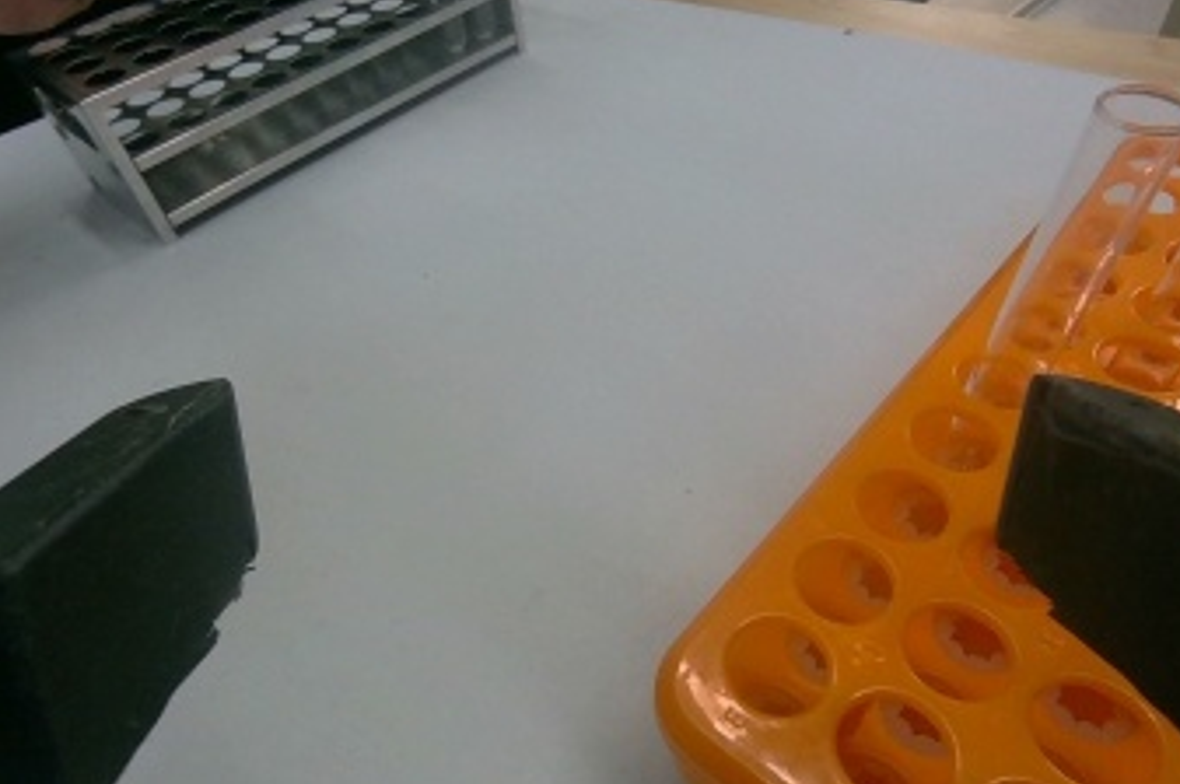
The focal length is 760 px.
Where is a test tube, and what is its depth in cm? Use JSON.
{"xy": [1146, 117], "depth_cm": 12.3}
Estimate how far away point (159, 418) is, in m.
0.075
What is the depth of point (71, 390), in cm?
30.1
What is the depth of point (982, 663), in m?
0.136
